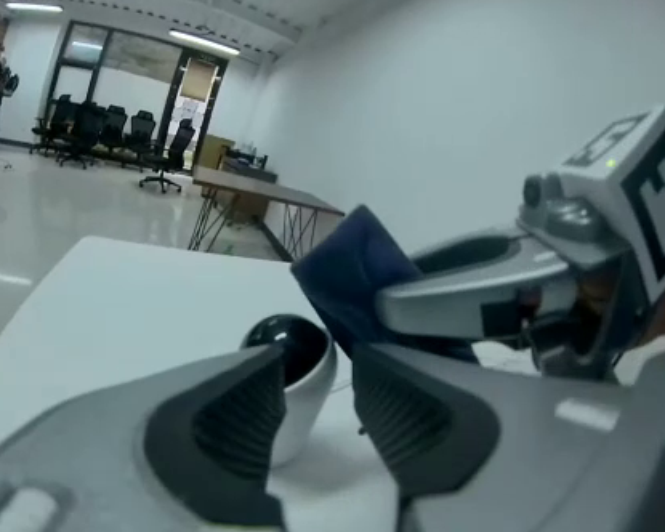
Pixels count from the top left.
Is the surface at column 439, row 159 nearer the camera than the surface at column 401, row 100, or is it the reverse? Return JSON.
Answer:
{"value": "surface at column 439, row 159"}
From the camera, how far is the surface at column 149, row 47 in metres? Return JSON.
Answer:
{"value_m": 2.28}
At what distance from the camera does the surface at column 465, row 226 appear in metres? Return JSON.
Answer:
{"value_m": 0.98}
Please identify which of the surface at column 244, row 56 and the surface at column 189, row 303 is nearest the camera. Return JSON.
Answer:
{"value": "surface at column 189, row 303"}
What's the camera depth reading for the surface at column 125, row 130 in metres? Return JSON.
Answer:
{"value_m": 2.96}
